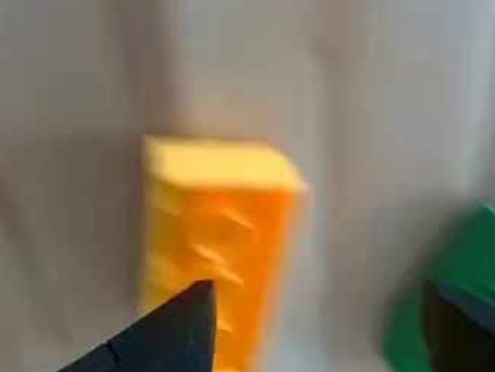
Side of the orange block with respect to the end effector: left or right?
Left.
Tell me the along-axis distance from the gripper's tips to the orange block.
Around 14 millimeters forward.
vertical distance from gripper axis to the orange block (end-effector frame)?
Just 5 millimeters up.
